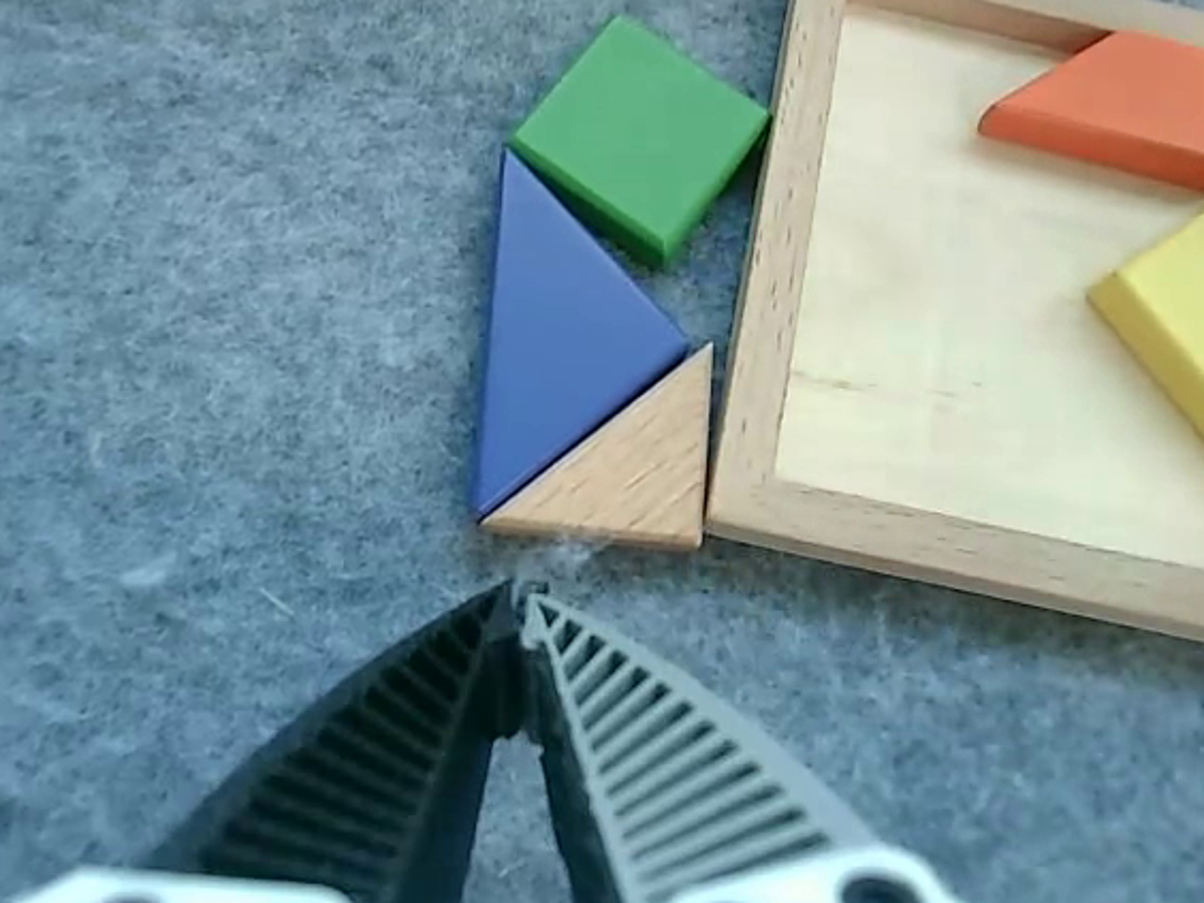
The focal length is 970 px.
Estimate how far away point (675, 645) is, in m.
0.145
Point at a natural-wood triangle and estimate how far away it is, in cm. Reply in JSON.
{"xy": [635, 481], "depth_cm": 14.6}
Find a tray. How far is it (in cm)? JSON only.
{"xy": [756, 329], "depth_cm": 15.7}
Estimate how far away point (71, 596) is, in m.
0.138
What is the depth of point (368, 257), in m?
0.157
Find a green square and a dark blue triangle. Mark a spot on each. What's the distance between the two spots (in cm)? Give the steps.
Green square: pixel (643, 133), depth ≈ 16.1 cm
Dark blue triangle: pixel (560, 342), depth ≈ 15.2 cm
Difference in the image plane ≈ 3.8 cm
Depth difference = 16.1 − 15.2 = 0.9 cm
Distance = √(difference in the image plane² + depth difference²) = √(3.8² + 0.9²) = 3.9 cm
